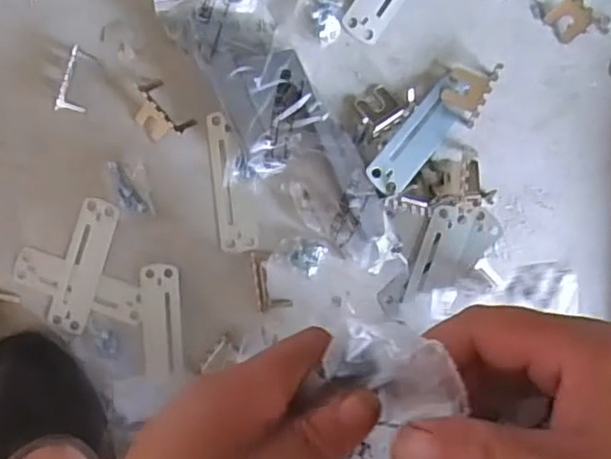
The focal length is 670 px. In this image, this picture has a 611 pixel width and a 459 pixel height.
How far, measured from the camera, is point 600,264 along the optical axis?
452 millimetres

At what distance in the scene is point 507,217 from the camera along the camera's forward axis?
1.486 ft

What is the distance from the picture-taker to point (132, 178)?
457 mm

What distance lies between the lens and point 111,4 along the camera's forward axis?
449 millimetres

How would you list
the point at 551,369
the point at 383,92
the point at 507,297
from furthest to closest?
the point at 383,92 → the point at 507,297 → the point at 551,369

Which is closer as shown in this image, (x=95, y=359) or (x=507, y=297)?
(x=507, y=297)

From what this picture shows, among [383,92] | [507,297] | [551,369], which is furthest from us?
[383,92]

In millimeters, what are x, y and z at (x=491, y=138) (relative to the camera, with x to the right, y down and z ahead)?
(127, -62, 448)

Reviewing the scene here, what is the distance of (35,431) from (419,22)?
36.6 cm

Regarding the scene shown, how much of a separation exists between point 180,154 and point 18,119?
11.5cm

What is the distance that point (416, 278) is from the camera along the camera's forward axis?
17.91 inches

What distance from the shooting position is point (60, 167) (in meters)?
0.464

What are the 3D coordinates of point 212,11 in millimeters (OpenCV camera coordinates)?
(-58, -136, 418)

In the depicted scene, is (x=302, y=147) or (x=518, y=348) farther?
(x=302, y=147)

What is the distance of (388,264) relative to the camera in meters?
0.449

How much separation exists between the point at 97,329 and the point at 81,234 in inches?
2.66

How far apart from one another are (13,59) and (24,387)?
221 millimetres

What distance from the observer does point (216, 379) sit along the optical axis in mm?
241

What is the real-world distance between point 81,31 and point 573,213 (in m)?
0.357

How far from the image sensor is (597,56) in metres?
0.438

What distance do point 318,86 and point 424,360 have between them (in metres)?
0.264

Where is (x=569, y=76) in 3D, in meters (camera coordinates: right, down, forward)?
(0.177, -0.102, 0.440)

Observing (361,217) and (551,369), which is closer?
(551,369)
